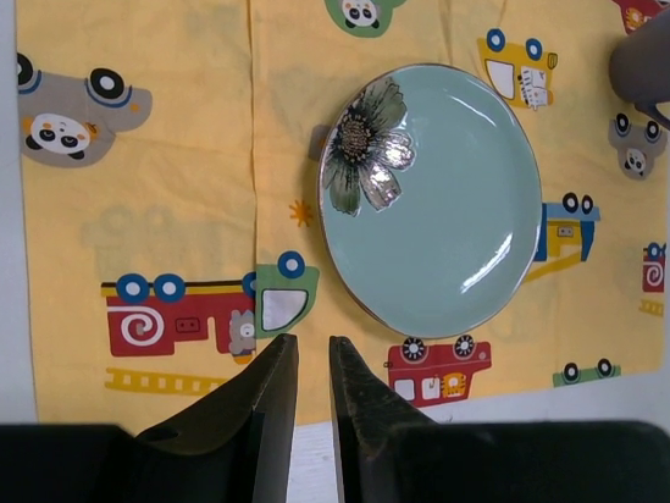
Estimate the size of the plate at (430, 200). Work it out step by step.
True size ≈ 19.5 cm
Edges: (388, 74), (472, 327)
Size in pixels = √((472 − 388)² + (327 − 74)²) = 267 px
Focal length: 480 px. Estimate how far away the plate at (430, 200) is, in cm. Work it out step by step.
Distance = focal length × true size ÷ size in pixels = 480 × 19.5 ÷ 267 = 35.1 cm
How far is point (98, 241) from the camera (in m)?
0.279
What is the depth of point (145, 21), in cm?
28.2
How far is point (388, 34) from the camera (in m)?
0.346
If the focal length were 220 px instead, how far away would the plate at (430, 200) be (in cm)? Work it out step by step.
Distance = focal length × true size ÷ size in pixels = 220 × 19.5 ÷ 267 = 16.1 cm
